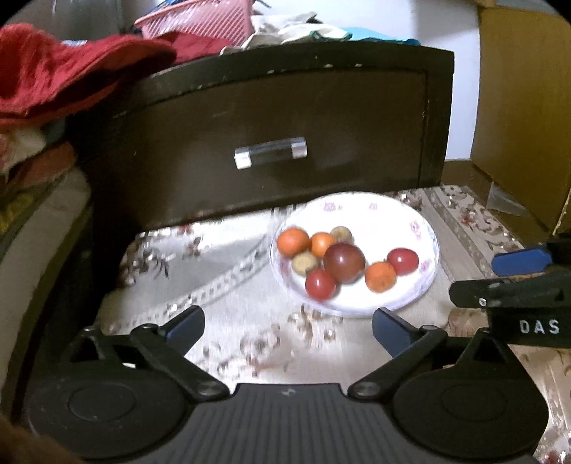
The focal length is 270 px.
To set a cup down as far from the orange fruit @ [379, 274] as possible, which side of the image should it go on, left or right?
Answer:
left
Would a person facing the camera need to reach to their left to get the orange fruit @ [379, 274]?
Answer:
yes
